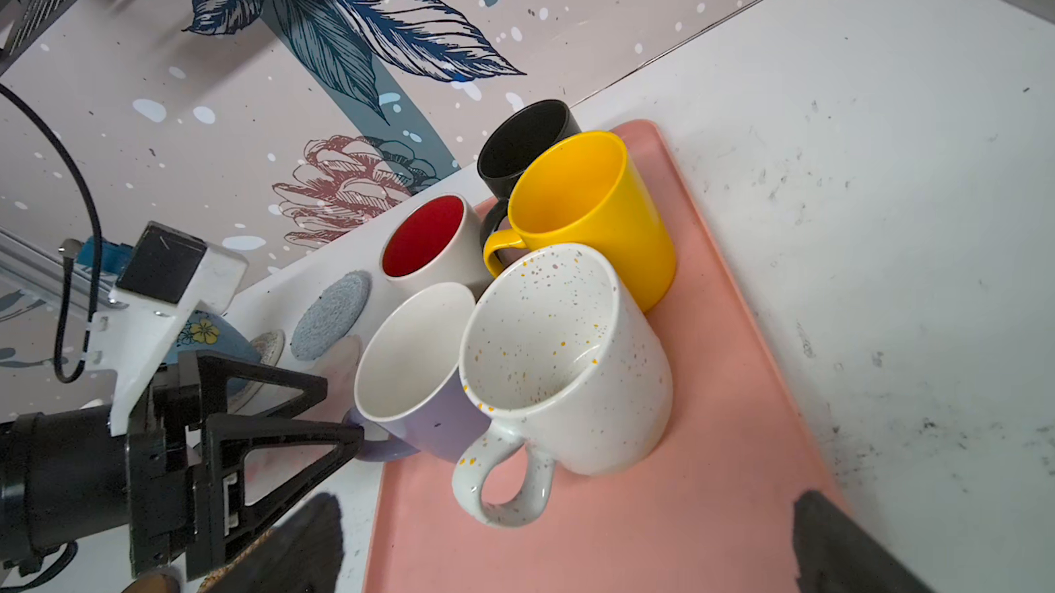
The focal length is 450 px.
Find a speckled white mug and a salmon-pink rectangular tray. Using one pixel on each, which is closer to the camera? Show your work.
Speckled white mug: pixel (549, 374), depth ≈ 29.2 cm
Salmon-pink rectangular tray: pixel (652, 571), depth ≈ 21.7 cm
Compare the depths: 21.7 < 29.2
Closer to the camera: salmon-pink rectangular tray
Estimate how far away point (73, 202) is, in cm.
63.7
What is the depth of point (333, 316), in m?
0.508
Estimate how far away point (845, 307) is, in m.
0.249
